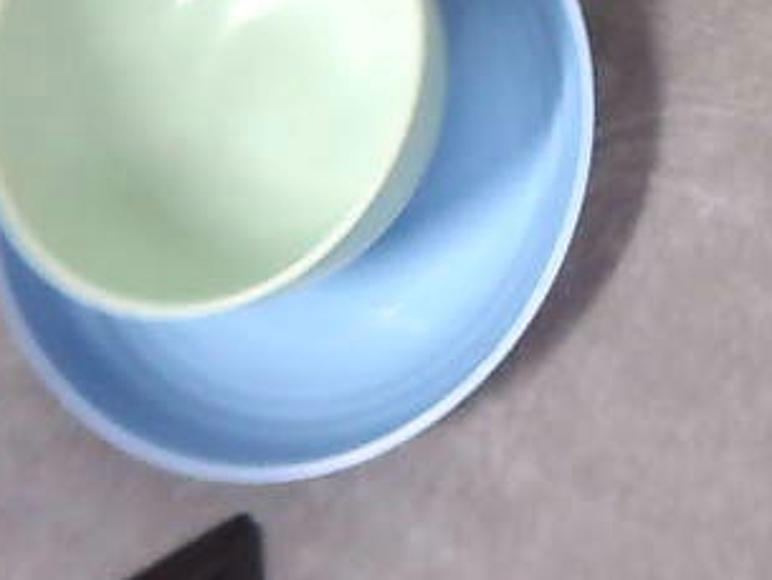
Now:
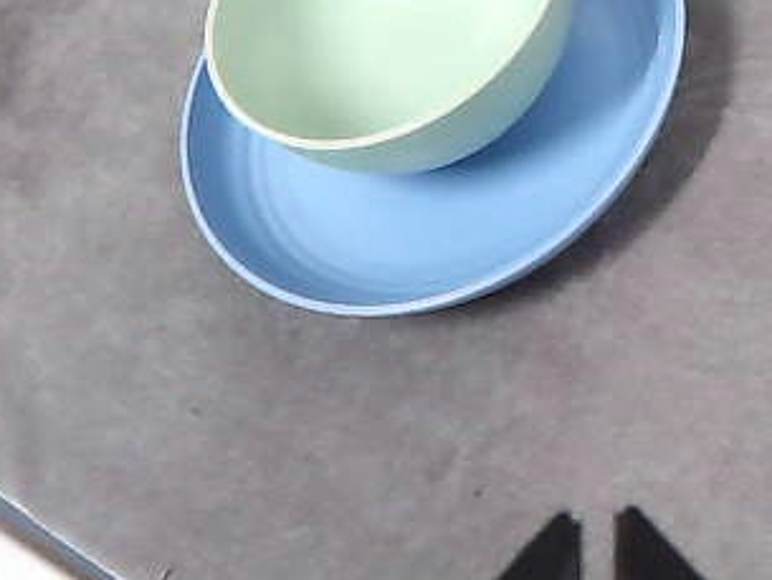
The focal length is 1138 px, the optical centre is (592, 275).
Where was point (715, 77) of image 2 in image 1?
[637, 127]
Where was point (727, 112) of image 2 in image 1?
[656, 179]
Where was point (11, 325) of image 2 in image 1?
out of view
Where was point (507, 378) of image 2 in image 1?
[420, 522]
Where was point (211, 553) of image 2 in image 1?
out of view
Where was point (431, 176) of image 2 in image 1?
hidden
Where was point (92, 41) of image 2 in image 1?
out of view
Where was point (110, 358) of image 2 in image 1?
out of view
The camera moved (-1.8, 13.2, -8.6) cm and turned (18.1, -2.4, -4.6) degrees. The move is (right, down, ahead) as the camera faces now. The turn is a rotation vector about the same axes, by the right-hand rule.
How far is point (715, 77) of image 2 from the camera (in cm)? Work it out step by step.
In image 1: (637, 127)
Lens distortion: small
Without the rotation = (637, 127) rotated by (-18.1, 2.4, 4.6) degrees = (683, 496)
Shift in y = 496 - 77 = 419 px
Pixels from centre = 496 - 275 = 221 px
Depth = (focal length × move down - pixels from centre × move ahead) / shift = (1138 × 13.2 - 221 × (-8.6)) / 419 = (15021.6 - (-1900.6)) / 419 = 16922.2 / 419 = 40.4 cm
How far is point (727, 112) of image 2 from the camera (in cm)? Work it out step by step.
In image 1: (656, 179)
Lens distortion: small
Without the rotation = (656, 179) rotated by (-18.1, 2.4, 4.6) degrees = (699, 551)
Shift in y = 551 - 112 = 439 px
Pixels from centre = 551 - 275 = 276 px
Depth = (focal length × move down - pixels from centre × move ahead) / shift = (1138 × 13.2 - 276 × (-8.6)) / 439 = (15021.6 - (-2373.6)) / 439 = 17395.2 / 439 = 39.6 cm
